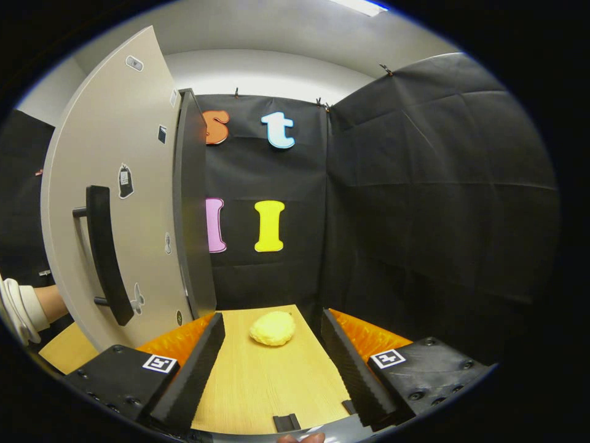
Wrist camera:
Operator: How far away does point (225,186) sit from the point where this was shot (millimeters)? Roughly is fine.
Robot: 916
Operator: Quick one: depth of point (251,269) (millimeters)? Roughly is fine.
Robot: 1004
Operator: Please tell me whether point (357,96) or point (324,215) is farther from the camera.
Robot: point (324,215)
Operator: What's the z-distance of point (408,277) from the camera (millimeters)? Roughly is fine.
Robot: 597
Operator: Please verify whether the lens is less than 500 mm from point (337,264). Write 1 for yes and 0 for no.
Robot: 0
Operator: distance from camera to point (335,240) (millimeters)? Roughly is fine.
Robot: 1064
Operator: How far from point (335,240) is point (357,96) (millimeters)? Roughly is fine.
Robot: 904
